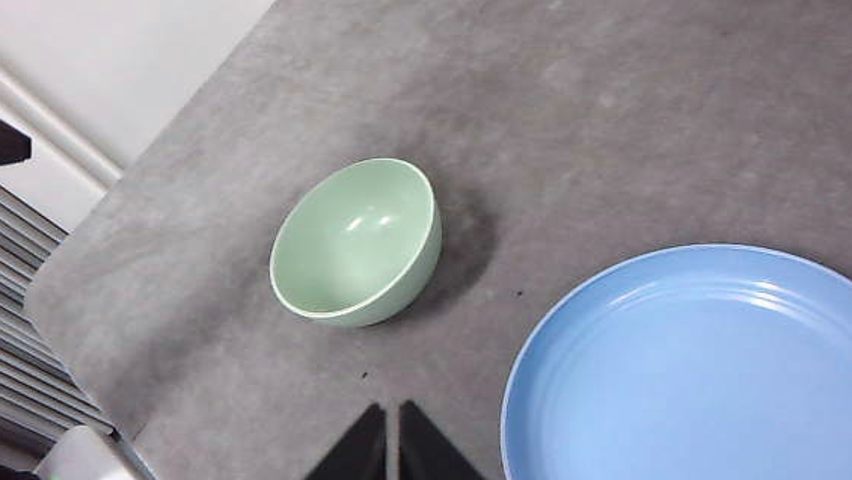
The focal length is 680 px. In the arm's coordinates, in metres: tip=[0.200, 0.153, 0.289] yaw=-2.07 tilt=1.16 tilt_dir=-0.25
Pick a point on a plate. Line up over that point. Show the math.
Plate: at (695, 421)
Spot straight below the gripper: below the image
Gap right in the image ~ 0.036 m
Gap up in the image ~ 0.114 m
Image right, in the arm's axes = (cos(yaw), sin(yaw)) = (cos(-2.07), sin(-2.07)) = (-0.479, -0.878)
Image up, in the arm's axes = (-sin(yaw), cos(yaw)) = (0.878, -0.479)
Move = gap right * image right + gap up * image up = 0.036 * (-0.479, -0.878) + 0.114 * (0.878, -0.479) = (0.083, -0.086) m
Target = tip + move = (0.200, 0.153) + (0.083, -0.086) = (0.283, 0.067) m
Distance to move = sqrt(0.083**2 + (-0.086)**2) = 0.120 m
Lined up already (within 0.02 m)? 0.120 >= 0.02, so no
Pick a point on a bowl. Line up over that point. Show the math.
Bowl: at (355, 240)
Spot straight below the gripper: below the image
Gap right in the image ~ -0.170 m
Gap up in the image ~ 0.325 m
Image right, in the arm's axes = (cos(yaw), sin(yaw)) = (cos(-2.07), sin(-2.07)) = (-0.479, -0.878)
Image up, in the arm's axes = (-sin(yaw), cos(yaw)) = (0.878, -0.479)
Move = gap right * image right + gap up * image up = -0.170 * (-0.479, -0.878) + 0.325 * (0.878, -0.479) = (0.367, -0.006) m
Target = tip + move = (0.200, 0.153) + (0.367, -0.006) = (0.567, 0.147) m
Distance to move = sqrt(0.367**2 + (-0.006)**2) = 0.367 m
Lined up already (within 0.02 m)? 0.367 >= 0.02, so no
